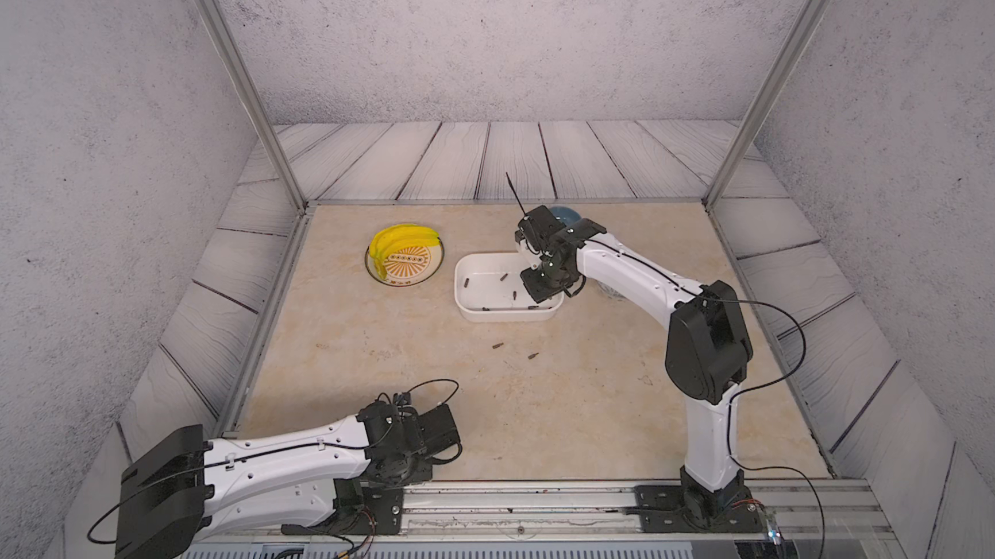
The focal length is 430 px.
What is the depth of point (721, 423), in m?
0.572
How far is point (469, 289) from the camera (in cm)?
105.4
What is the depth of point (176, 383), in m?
0.770
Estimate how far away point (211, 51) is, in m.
0.894
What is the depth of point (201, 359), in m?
0.837
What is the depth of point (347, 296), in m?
1.042
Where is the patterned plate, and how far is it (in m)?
(405, 267), 1.083 m
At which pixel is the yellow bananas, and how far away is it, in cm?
(386, 240), 107.5 cm
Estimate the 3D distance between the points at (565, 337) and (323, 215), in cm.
74.4
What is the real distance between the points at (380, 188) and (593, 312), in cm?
67.4
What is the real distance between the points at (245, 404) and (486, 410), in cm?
49.3
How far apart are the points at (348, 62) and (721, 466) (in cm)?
101.2
